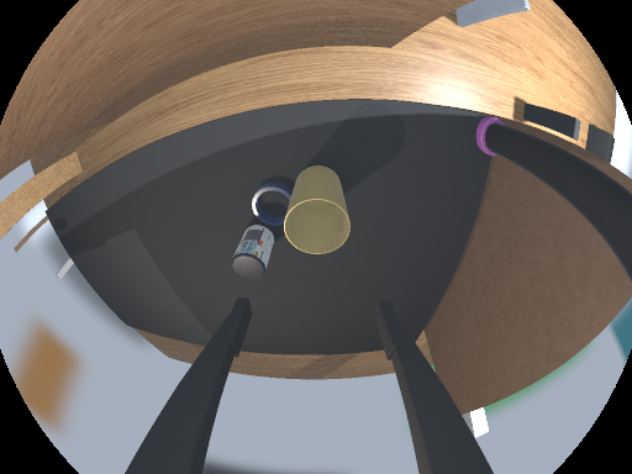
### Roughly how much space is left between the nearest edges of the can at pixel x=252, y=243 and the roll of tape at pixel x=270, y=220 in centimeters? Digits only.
2.2

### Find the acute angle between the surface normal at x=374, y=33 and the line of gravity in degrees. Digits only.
90

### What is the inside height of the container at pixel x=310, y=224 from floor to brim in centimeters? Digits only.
14.9

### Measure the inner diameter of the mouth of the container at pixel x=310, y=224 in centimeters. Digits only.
9.1

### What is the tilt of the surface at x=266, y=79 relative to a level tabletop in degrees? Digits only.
0

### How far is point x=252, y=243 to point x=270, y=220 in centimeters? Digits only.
6.9

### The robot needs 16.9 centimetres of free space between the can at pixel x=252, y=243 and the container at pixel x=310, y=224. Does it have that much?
no

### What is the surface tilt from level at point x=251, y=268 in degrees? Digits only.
0

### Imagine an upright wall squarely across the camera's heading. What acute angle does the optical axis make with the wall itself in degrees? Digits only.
36

